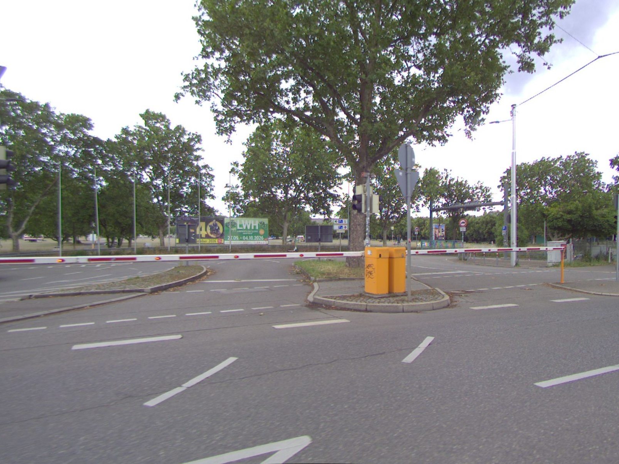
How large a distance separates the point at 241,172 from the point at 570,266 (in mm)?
31827

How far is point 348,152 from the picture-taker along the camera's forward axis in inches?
550

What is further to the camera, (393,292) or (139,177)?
(139,177)

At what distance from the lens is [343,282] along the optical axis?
12231mm

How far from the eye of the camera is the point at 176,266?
17608mm

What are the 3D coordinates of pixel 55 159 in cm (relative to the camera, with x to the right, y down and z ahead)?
(-2297, -632, 3498)

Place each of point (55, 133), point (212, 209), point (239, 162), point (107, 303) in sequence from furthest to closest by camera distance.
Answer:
point (239, 162) > point (212, 209) > point (55, 133) > point (107, 303)

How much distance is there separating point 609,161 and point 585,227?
1110cm

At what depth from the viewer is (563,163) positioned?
5720cm

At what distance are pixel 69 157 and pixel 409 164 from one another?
124 ft

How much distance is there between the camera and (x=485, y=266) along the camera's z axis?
64.6ft

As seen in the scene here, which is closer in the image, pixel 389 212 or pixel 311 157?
pixel 311 157

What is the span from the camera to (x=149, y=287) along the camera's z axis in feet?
35.1

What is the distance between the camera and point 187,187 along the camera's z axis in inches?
1600

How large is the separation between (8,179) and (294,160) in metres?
31.2

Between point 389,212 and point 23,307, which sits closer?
point 23,307

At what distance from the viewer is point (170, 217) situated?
134ft

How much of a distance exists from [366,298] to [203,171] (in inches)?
1436

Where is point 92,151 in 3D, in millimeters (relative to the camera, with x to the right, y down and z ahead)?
(-20842, -7400, 37102)

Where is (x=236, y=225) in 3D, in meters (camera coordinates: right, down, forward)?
(-8.07, -0.67, 42.61)

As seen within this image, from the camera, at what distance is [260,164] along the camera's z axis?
38.4 metres

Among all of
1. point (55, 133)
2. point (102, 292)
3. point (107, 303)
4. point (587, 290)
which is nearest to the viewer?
point (107, 303)

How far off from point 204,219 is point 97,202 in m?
10.9
